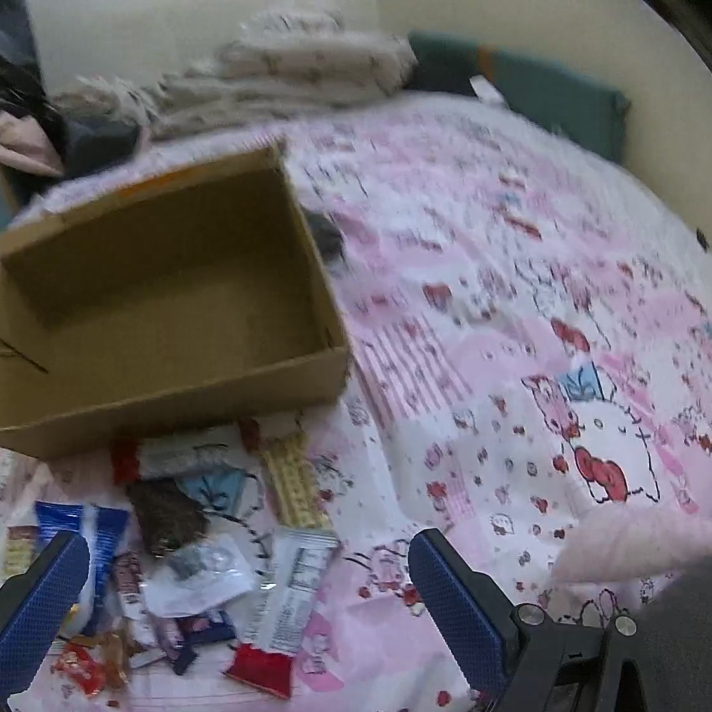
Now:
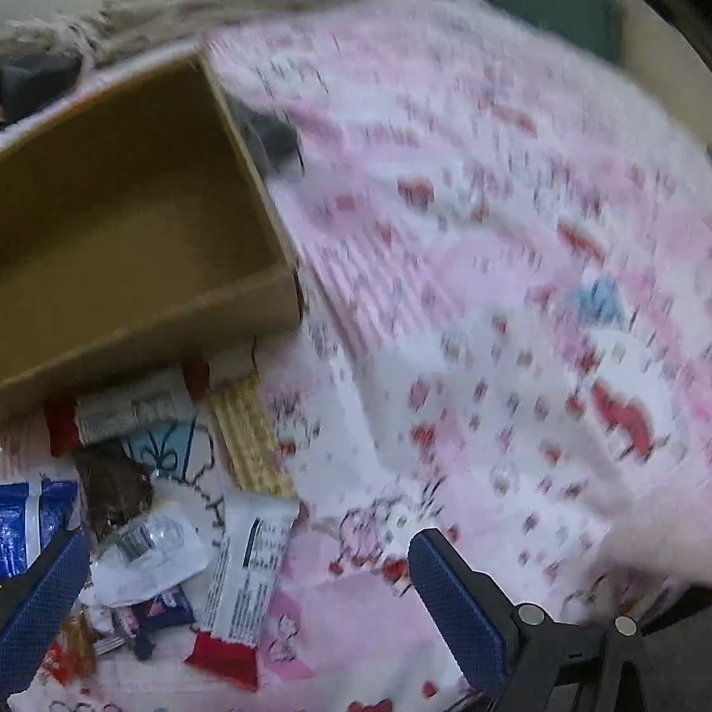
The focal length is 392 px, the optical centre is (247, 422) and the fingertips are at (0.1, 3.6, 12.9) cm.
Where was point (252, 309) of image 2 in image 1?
[305, 380]
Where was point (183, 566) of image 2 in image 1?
[230, 587]
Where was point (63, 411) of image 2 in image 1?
[126, 448]
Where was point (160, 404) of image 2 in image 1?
[218, 452]
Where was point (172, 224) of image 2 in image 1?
[234, 301]
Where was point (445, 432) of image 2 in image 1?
[455, 487]
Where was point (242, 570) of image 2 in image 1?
[286, 588]
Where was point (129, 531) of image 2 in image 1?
[182, 554]
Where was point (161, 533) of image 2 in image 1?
[213, 557]
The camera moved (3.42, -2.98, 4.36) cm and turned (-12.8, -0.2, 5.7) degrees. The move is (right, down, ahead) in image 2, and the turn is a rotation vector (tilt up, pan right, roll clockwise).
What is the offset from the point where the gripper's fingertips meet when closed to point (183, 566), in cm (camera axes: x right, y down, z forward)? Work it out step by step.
In image 1: (230, 587)
Lens distortion: small
Without the rotation = (230, 587) rotated by (12.8, 0.2, -5.7) degrees = (244, 492)
Shift in y = 492 − 566 = -74 px
Pixels from centre = 492 − 422 = 70 px
Depth = (focal length × move down − pixels from centre × move ahead) / shift = (392 × (-2.98) − 70 × 4.36) / (-74) = (-1168.16 − 305.2) / (-74) = -1473.36 / (-74) = 19.9 cm
Right of the camera ≈ -3.5 cm
Down from the camera ≈ 7.8 cm
Offset = (right, down, depth) − fingertips = (-3.5, 7.8, 19.9) − (0.1, 3.6, 12.9) = (-3.6, 4.2, 7.0) cm
Between the fingers? no
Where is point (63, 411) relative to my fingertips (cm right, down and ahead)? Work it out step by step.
In image 1: (126, 448)
Lens distortion: too large to triangulate
Depth by eye ≈ 25.1 cm
Right of the camera ≈ -12.8 cm
Down from the camera ≈ -0.7 cm
Offset = (right, down, depth) − fingertips = (-12.8, -0.7, 25.1) − (0.1, 3.6, 12.9) = (-12.9, -4.3, 12.2) cm
Between the fingers? no
